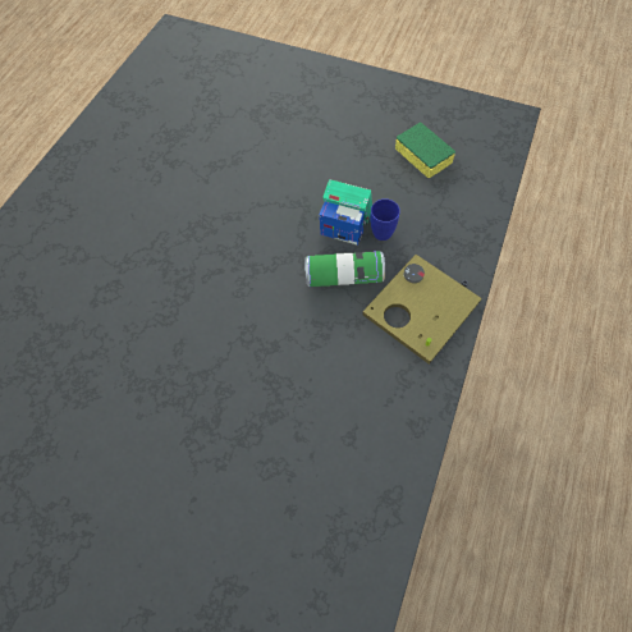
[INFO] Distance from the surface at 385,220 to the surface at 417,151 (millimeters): 166 mm
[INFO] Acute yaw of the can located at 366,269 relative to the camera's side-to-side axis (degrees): 3°
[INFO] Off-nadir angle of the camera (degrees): 26°
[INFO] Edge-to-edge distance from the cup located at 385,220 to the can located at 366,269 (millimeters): 40 mm
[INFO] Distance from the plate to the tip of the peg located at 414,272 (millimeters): 8 mm
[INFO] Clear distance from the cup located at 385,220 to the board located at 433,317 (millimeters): 57 mm
